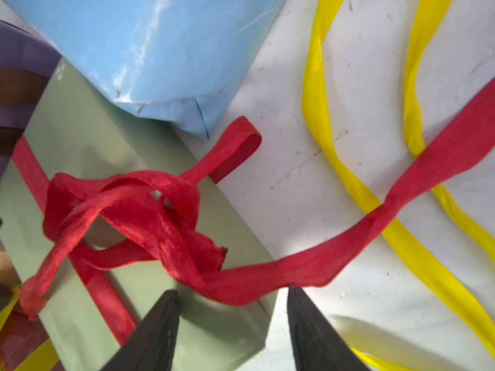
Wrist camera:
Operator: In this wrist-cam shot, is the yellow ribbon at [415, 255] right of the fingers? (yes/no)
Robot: Yes
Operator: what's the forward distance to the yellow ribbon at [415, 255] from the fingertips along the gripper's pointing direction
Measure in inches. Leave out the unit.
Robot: 0.8
